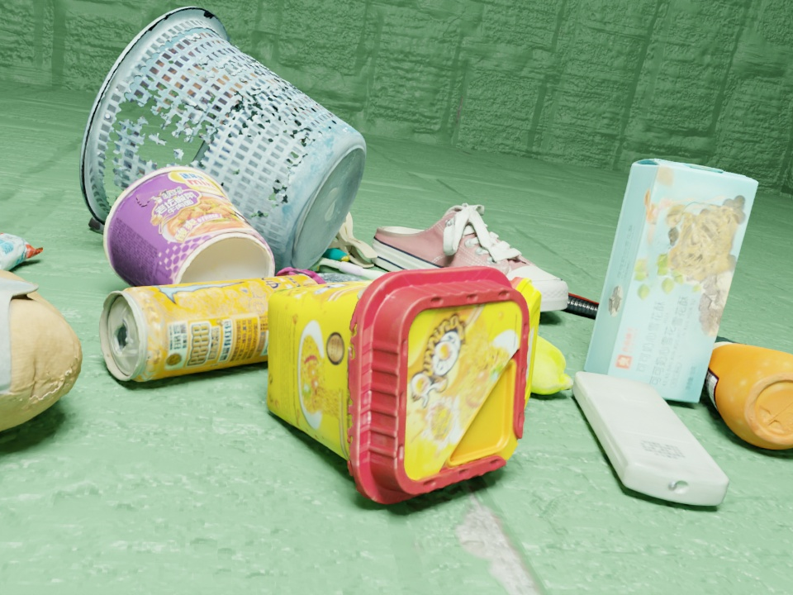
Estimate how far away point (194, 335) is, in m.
0.470
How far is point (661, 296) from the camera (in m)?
0.543
